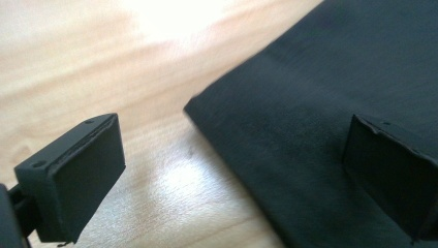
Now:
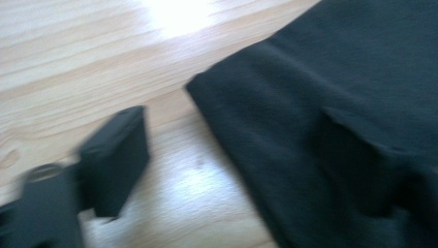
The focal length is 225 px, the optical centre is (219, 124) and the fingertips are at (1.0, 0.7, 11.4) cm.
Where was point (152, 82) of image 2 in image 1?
[147, 81]
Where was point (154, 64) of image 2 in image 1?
[148, 65]
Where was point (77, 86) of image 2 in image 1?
[79, 86]
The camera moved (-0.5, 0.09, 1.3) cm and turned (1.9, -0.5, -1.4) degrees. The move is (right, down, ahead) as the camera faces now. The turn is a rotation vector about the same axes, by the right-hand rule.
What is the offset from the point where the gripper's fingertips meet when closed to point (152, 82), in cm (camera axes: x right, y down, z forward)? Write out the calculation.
Same point in image 1: (147, 81)
Lens distortion: small
Corrected for the turn = (147, 81) rotated by (-1.9, 0.5, 1.4) degrees = (151, 87)
Disparity in y = 87 - 82 = 5 px, too small to triangulate
Depth ~ 12.2 cm
Right of the camera = (x - centre x) * depth / focal length = (152 - 219) * 12.2 / 225 = -3.6 cm
Down from the camera = (y - centre y) * depth / focal length = (82 - 124) * 12.2 / 225 = -2.3 cm
From the fingertips = (right, down, depth) - fingertips = (-3.6, -2.3, 12.2) - (1.0, 0.7, 11.4) = (-4.6, -3.0, 0.8) cm
Between the fingers? no
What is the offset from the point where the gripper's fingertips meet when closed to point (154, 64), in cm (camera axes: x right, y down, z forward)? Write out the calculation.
Same point in image 1: (148, 65)
Lens distortion: small
Corrected for the turn = (148, 65) rotated by (-1.9, 0.5, 1.4) degrees = (152, 71)
Disparity in y = 71 - 64 = 7 px, too small to triangulate
Depth ~ 12.7 cm
Right of the camera = (x - centre x) * depth / focal length = (154 - 219) * 12.7 / 225 = -3.7 cm
Down from the camera = (y - centre y) * depth / focal length = (64 - 124) * 12.7 / 225 = -3.4 cm
From the fingertips = (right, down, depth) - fingertips = (-3.7, -3.4, 12.7) - (1.0, 0.7, 11.4) = (-4.7, -4.1, 1.3) cm
Between the fingers? no
